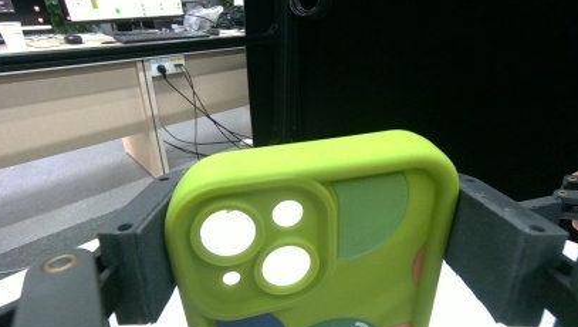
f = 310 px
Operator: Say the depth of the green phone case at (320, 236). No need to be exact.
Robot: That's 8 centimetres.
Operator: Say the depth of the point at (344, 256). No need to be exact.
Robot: That's 8 centimetres.
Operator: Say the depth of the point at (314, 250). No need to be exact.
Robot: That's 8 centimetres.
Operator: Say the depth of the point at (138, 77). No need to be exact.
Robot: That's 143 centimetres.
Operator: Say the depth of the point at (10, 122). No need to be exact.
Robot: That's 119 centimetres.
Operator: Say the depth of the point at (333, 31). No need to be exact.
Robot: That's 122 centimetres.
